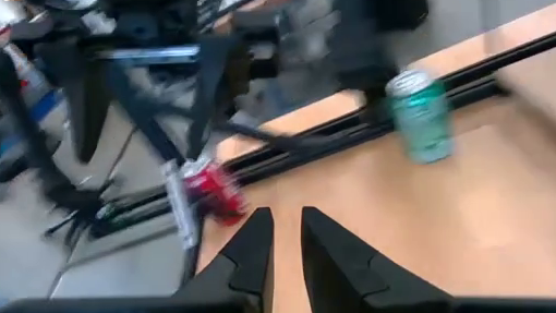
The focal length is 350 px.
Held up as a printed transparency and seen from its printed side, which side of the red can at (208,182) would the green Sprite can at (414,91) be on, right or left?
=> right
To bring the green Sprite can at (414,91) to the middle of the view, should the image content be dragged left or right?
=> left
